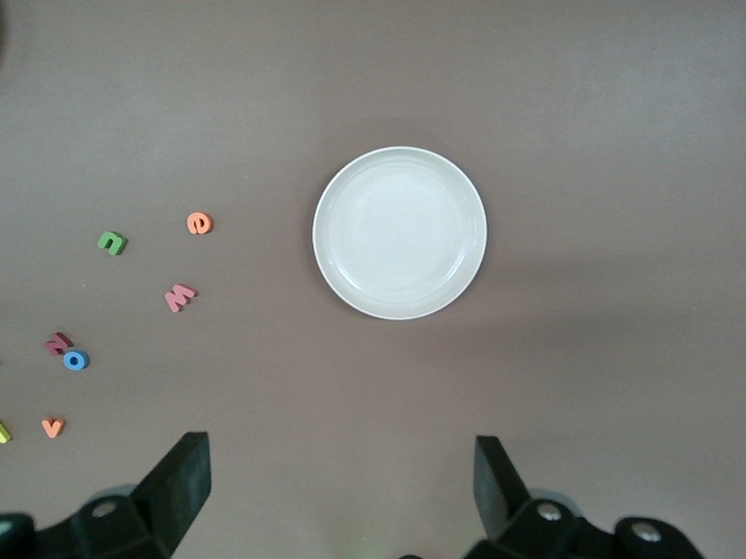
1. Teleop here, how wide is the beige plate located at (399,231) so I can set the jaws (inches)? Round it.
About 8 inches
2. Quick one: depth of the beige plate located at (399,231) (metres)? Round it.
About 0.53 metres
